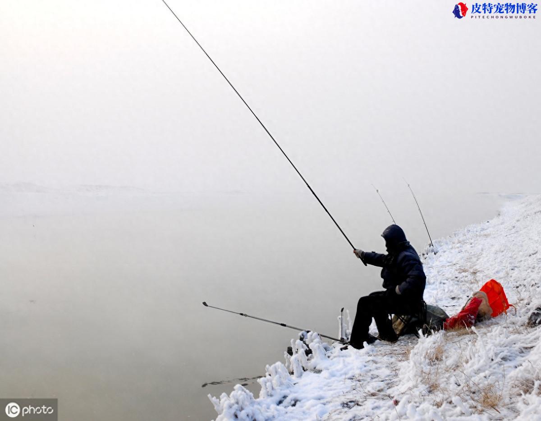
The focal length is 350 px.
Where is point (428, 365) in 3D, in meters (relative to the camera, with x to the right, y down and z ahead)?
(1.83, 1.79, 4.03)

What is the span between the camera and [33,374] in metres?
10.8

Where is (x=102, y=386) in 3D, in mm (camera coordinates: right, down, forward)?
(-4825, 5046, 10000)

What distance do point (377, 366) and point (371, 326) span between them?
3.62 meters

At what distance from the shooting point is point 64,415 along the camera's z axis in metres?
8.53

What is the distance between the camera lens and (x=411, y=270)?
506 centimetres

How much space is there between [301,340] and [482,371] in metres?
3.83

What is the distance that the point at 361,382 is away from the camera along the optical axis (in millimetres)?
4402

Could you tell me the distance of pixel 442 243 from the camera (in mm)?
17234

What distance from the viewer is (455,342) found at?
4.50m

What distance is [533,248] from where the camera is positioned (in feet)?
32.9

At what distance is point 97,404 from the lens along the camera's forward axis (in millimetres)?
8992

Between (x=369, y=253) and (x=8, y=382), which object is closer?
(x=369, y=253)

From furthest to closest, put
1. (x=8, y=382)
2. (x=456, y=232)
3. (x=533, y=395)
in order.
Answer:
1. (x=456, y=232)
2. (x=8, y=382)
3. (x=533, y=395)

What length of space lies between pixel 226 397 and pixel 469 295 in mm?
6838

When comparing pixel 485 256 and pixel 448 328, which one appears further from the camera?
pixel 485 256

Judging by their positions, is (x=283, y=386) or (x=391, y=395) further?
(x=283, y=386)

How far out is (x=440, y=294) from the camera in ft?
29.4

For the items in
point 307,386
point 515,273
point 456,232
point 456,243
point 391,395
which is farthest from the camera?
point 456,232

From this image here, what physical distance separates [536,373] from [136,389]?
9692 millimetres

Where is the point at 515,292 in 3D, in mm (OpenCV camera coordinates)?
(4913, 1647, 6965)

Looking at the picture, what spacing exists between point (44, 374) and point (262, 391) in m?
9.61

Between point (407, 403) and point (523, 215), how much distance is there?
63.9 ft
